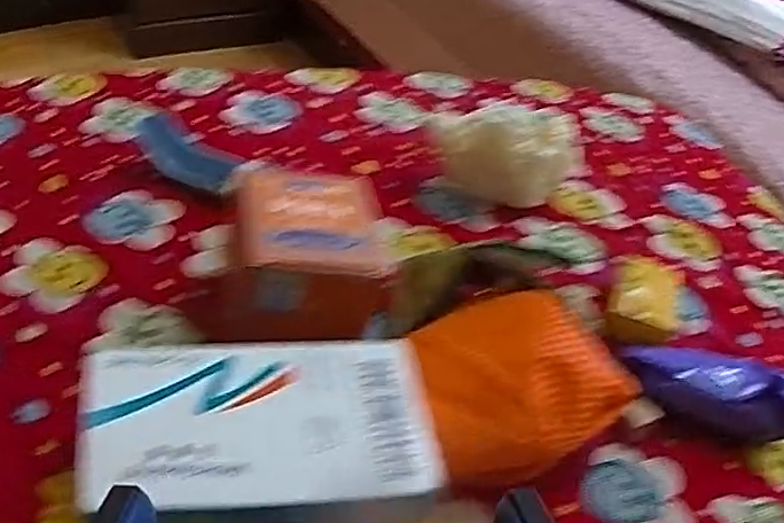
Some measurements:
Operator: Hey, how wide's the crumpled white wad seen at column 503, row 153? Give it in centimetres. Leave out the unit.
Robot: 4.7
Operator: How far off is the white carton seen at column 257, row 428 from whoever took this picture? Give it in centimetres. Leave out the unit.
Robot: 17.5
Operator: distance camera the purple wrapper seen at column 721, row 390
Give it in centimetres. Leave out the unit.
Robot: 22.0
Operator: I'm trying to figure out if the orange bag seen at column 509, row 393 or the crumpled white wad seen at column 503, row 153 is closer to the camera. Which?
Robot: orange bag
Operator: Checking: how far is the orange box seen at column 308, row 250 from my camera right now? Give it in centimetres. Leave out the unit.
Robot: 21.4
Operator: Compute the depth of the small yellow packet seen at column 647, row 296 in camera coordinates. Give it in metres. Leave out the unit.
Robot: 0.262
